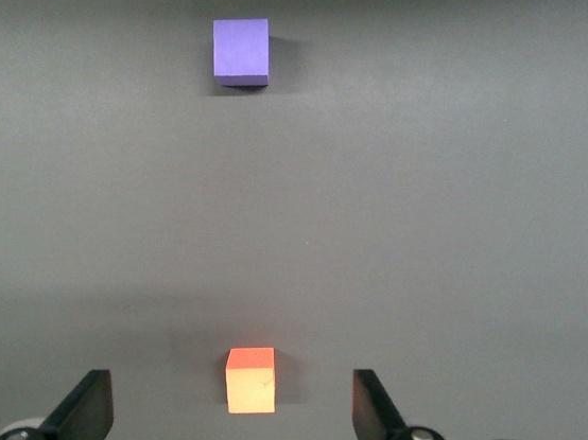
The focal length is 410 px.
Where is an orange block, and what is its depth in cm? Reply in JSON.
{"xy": [249, 370], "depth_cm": 53.1}
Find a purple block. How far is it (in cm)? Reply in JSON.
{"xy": [240, 40], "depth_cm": 46.3}
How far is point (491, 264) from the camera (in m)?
0.541
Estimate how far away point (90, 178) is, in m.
0.555
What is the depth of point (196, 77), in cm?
52.5
